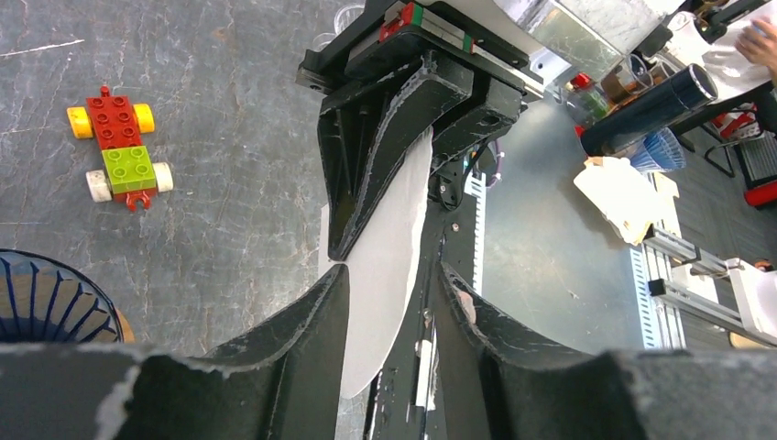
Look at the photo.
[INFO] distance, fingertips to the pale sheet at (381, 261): 3 centimetres
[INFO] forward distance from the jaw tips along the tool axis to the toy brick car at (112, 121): 21 centimetres
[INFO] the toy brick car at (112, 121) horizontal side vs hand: Left
